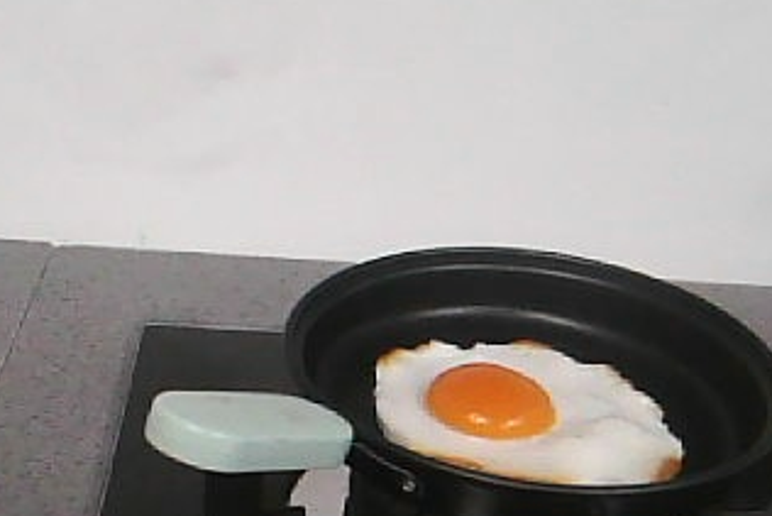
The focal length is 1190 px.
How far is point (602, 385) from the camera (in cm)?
41.3
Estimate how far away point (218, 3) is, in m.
0.606
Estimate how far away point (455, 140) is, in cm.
64.2
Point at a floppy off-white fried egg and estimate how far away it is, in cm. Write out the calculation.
Pixel: (519, 412)
Edges: (374, 398), (664, 421)
Size in pixels = √((664 - 374)² + (421 - 398)²) = 291 px
Physical size ≈ 9.6 cm
Depth = focal length × physical size / size in pixels = 1190 × 9.6 / 291 = 39.3 cm
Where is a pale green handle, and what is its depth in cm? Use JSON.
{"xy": [211, 431], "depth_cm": 29.1}
